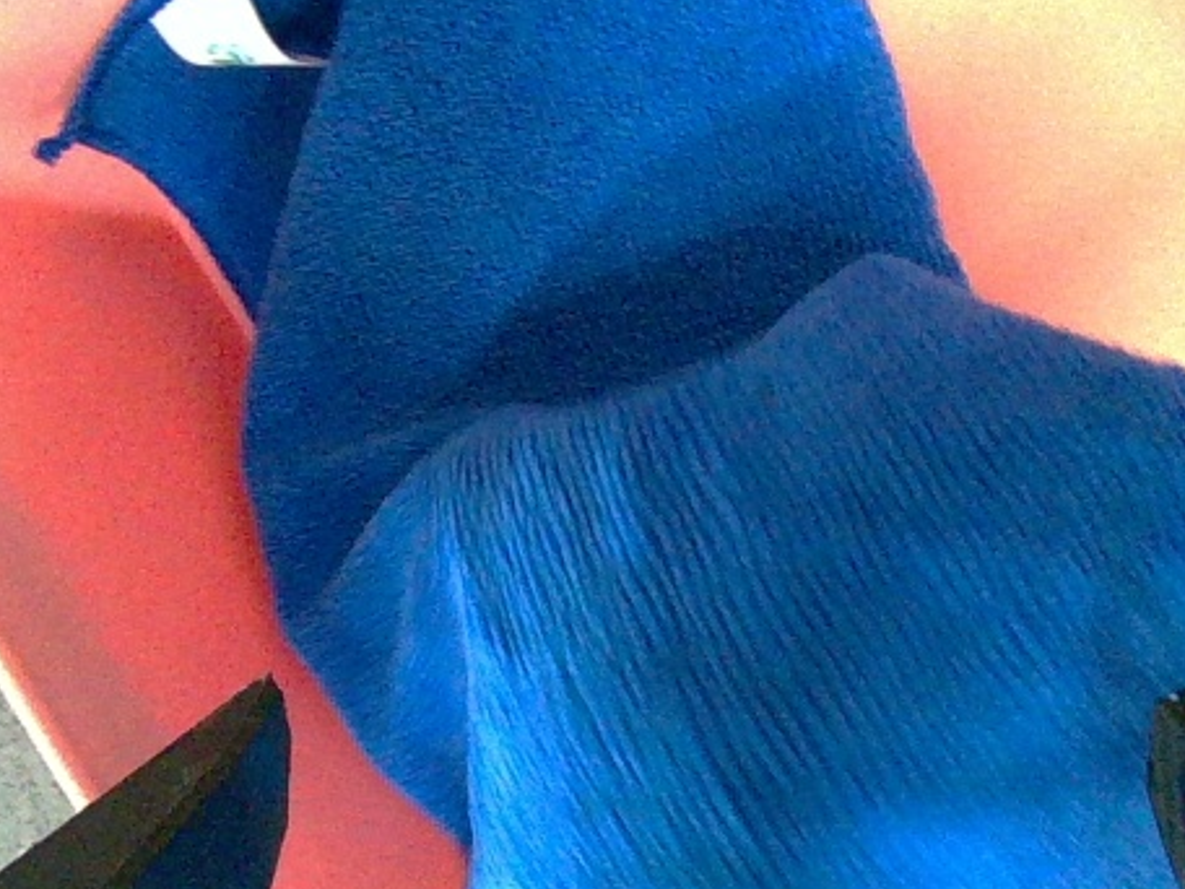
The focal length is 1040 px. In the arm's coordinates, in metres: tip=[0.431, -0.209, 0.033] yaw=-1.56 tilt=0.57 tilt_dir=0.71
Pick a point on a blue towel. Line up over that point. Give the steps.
Blue towel: pixel (770, 627)
Where the gripper would land: (734, 678)
Error right in the picture ~ 0.003 m
Error up in the picture ~ 0.005 m
Picture right, in the arm's axes = (cos(yaw), sin(yaw)) = (cos(-1.56), sin(-1.56)) = (0.011, -1.000)
Picture up, in the arm's axes = (-sin(yaw), cos(yaw)) = (1.000, 0.011)
Move = error right * picture right + error up * picture up = 0.003 * (0.011, -1.000) + 0.005 * (1.000, 0.011) = (0.005, -0.003) m
Target = tip + move = (0.431, -0.209) + (0.005, -0.003) = (0.436, -0.212) m
Length of the move = sqrt(0.005**2 + (-0.003)**2) = 0.006 m
Lined up before the move (within 0.02 m)? 0.006 < 0.02, so yes
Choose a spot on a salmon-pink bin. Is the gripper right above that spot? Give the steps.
Salmon-pink bin: pixel (16, 474)
Where the gripper would land: (734, 678)
Error right in the picture ~ -0.120 m
Error up in the picture ~ 0.015 m
Picture right, in the arm's axes = (cos(yaw), sin(yaw)) = (cos(-1.56), sin(-1.56)) = (0.011, -1.000)
Picture up, in the arm's axes = (-sin(yaw), cos(yaw)) = (1.000, 0.011)
Move = error right * picture right + error up * picture up = -0.120 * (0.011, -1.000) + 0.015 * (1.000, 0.011) = (0.014, 0.120) m
Target = tip + move = (0.431, -0.209) + (0.014, 0.120) = (0.445, -0.089) m
Length of the move = sqrt(0.014**2 + 0.120**2) = 0.121 m
Lined up (within 0.02 m)? 0.121 >= 0.02, so no
